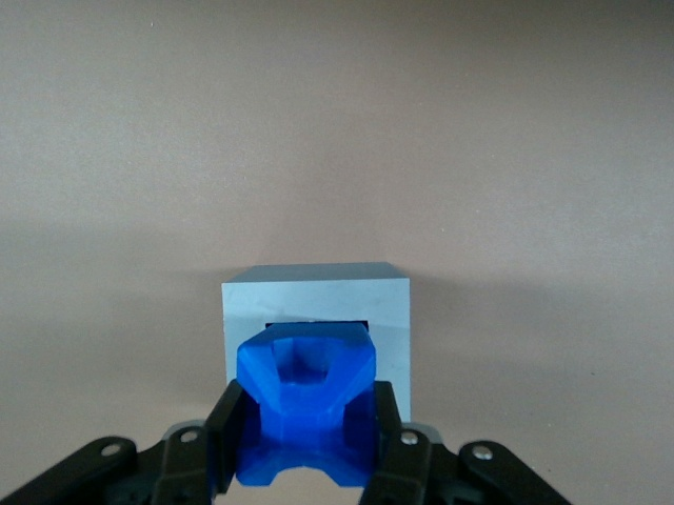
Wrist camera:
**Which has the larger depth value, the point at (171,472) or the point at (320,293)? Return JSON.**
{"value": "point at (320,293)"}

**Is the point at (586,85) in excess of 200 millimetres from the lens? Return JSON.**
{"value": true}

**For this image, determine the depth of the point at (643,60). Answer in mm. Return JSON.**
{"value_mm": 269}

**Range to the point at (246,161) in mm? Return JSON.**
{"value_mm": 264}

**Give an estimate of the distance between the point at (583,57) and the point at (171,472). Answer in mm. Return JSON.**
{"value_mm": 321}

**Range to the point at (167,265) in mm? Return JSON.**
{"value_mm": 267}

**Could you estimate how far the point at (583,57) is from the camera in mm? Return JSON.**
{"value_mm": 267}

